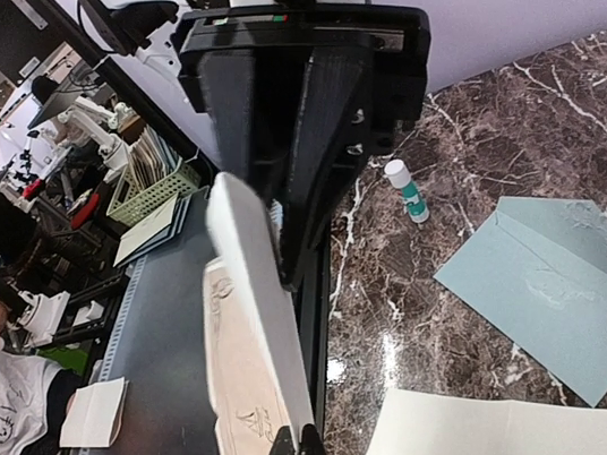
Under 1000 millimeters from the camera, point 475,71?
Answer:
yep
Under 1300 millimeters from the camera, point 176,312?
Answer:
yep
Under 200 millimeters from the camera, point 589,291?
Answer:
nope
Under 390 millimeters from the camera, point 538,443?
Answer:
yep
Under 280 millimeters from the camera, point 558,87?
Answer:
nope
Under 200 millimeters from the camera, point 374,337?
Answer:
nope
